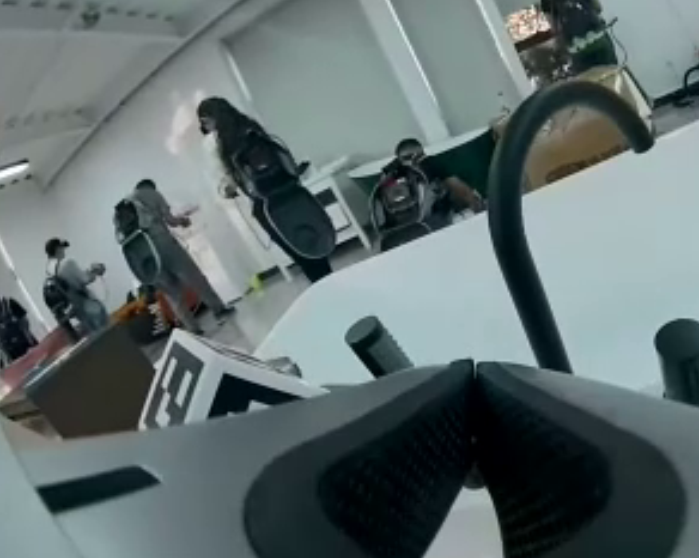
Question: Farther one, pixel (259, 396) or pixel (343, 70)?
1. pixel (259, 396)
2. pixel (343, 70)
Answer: 2.

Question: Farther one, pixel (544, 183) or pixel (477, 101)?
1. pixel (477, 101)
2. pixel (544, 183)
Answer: 1.

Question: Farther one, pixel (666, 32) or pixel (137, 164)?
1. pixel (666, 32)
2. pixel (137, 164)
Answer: 2.

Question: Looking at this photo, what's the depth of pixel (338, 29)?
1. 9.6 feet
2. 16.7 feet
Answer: 1.

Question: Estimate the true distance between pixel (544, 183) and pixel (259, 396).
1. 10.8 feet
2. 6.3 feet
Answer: 2.

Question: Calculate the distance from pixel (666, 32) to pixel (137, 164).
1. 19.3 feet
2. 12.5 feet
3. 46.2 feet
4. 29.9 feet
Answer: 1.

